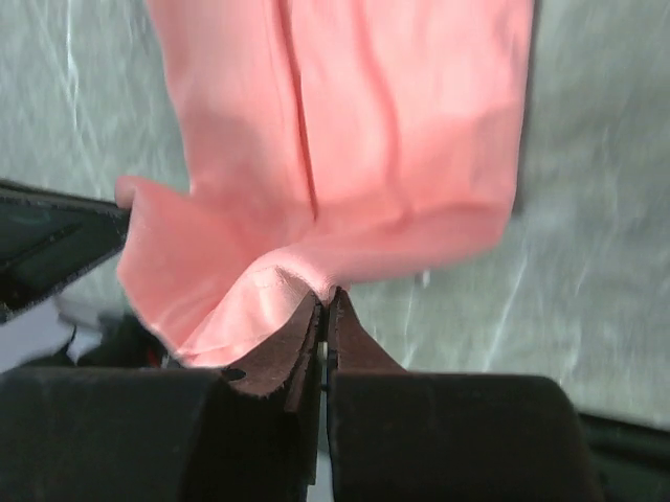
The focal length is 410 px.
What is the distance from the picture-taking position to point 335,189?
0.226 m

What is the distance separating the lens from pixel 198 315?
238 millimetres

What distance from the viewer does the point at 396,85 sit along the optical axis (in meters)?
0.186

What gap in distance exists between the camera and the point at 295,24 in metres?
0.199

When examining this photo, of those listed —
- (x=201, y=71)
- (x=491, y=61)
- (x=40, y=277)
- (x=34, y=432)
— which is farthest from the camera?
(x=201, y=71)

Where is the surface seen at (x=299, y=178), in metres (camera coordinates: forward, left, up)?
(0.235, 0.025, 0.040)

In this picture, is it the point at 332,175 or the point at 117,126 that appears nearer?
the point at 332,175

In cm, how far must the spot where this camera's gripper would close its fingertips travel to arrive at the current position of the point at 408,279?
9.4

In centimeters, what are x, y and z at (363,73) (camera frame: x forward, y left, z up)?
(19.0, -0.9, 8.1)

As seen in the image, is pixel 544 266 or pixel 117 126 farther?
pixel 117 126

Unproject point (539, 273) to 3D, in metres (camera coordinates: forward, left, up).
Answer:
(0.188, -0.090, -0.011)

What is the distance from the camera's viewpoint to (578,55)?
0.471 ft

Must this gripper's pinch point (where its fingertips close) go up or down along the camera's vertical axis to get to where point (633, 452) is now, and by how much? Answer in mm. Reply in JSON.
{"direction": "down", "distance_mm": 81}

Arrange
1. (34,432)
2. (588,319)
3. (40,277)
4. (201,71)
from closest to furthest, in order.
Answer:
(34,432) < (588,319) < (40,277) < (201,71)

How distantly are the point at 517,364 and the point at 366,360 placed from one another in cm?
16.3

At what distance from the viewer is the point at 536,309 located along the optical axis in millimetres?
196

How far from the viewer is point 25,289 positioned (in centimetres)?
21.1

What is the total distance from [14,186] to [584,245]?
0.276 meters

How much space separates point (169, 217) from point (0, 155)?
1.571 feet

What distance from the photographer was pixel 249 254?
10.05 inches

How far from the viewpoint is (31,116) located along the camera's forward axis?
425 mm

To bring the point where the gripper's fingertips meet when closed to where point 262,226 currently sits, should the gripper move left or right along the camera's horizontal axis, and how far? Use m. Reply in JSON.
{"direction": "left", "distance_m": 0.046}

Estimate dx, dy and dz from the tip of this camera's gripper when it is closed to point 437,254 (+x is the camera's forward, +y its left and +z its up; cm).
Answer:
(4.7, -5.0, 1.6)

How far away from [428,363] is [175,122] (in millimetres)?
238

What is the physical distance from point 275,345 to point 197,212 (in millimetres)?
167

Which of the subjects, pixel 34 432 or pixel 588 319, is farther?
pixel 588 319

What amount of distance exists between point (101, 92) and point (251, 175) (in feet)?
0.577
